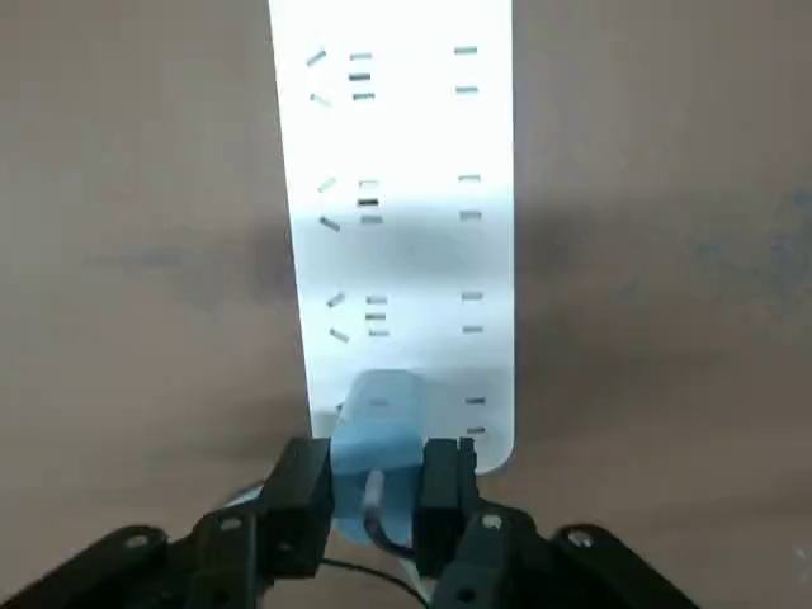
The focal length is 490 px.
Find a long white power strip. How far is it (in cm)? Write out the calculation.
Pixel: (396, 89)
Endpoints: (292, 236), (513, 234)
Apparent size = √((513 - 292)² + (236 - 234)²) = 221 px
True size ≈ 8.3 cm
Depth = focal length × true size / apparent size = 490 × 8.3 / 221 = 18.4 cm
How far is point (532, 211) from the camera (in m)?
0.194
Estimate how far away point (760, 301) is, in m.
0.201
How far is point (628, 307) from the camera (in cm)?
20.2
